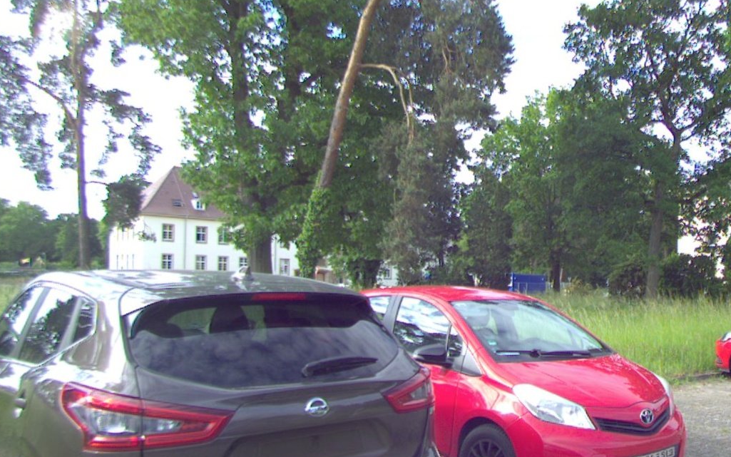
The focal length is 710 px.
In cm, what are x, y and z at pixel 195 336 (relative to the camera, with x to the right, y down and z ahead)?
(-76, 48, 336)

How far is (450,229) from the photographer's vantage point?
5961 cm

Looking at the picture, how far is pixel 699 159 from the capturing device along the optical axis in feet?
105

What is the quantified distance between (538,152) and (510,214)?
5.84m

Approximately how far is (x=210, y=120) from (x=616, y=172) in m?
19.3

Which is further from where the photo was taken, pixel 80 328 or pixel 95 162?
pixel 95 162

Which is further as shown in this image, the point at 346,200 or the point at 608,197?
the point at 608,197

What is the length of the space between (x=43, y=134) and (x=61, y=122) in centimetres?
116

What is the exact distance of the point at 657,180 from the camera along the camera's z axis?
33948 mm

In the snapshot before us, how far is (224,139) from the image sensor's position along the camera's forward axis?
107ft

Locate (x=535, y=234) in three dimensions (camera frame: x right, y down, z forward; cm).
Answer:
(1482, 47, 6002)

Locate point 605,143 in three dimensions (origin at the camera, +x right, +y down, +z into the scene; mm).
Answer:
(11348, -3926, 32521)

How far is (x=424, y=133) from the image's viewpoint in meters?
26.1

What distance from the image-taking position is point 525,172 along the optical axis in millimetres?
53400

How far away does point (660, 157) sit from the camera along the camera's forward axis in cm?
2874

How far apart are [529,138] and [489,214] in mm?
6761

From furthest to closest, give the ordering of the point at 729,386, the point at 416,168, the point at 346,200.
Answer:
the point at 346,200 > the point at 416,168 > the point at 729,386

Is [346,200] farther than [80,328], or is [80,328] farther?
[346,200]

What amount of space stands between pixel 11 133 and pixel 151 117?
7.73m

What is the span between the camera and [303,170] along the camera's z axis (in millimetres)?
34503

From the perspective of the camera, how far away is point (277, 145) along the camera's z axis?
1225 inches

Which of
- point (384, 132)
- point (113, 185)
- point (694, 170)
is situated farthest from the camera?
point (113, 185)

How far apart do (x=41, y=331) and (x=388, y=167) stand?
24167 mm
